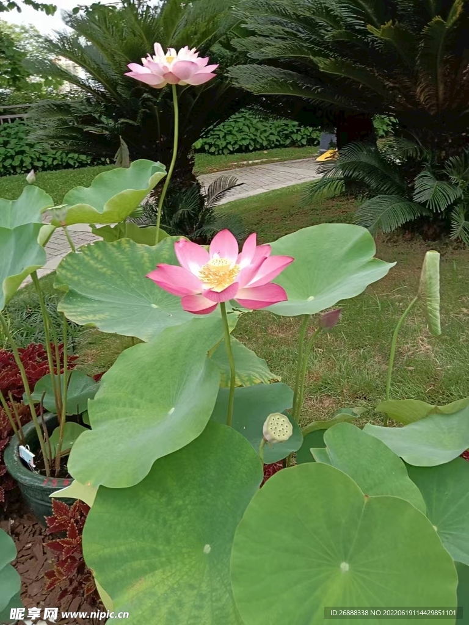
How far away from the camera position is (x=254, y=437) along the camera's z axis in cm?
95

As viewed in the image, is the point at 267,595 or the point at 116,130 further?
the point at 116,130

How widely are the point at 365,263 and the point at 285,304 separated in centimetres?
20

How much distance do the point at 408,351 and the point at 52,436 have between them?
5.50ft

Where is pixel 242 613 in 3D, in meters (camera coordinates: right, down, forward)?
(0.01, 0.36, 0.61)

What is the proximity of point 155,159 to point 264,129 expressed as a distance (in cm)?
667

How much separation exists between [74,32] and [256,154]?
6.41 m

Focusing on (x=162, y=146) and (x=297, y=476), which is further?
(x=162, y=146)

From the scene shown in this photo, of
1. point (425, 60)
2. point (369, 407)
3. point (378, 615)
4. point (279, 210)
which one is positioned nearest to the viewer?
point (378, 615)

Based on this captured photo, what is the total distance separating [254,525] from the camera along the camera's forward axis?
0.64 meters

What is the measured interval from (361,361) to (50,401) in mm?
1441

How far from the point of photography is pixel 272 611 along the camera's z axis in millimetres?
618

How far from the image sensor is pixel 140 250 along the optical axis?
1.23 meters

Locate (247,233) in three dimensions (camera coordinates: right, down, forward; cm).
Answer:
(10, -61, 398)

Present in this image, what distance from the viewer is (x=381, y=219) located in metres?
3.20

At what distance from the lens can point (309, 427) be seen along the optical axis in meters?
1.04

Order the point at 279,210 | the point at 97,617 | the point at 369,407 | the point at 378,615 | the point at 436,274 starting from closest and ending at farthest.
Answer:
the point at 378,615, the point at 436,274, the point at 97,617, the point at 369,407, the point at 279,210

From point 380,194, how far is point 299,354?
115 inches

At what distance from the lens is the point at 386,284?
10.3ft

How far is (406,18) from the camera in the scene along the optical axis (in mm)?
3256

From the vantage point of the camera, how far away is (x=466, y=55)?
10.6 feet

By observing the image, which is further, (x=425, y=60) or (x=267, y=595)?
(x=425, y=60)

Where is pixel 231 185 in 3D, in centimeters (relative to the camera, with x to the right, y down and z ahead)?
(-2, -99, 400)
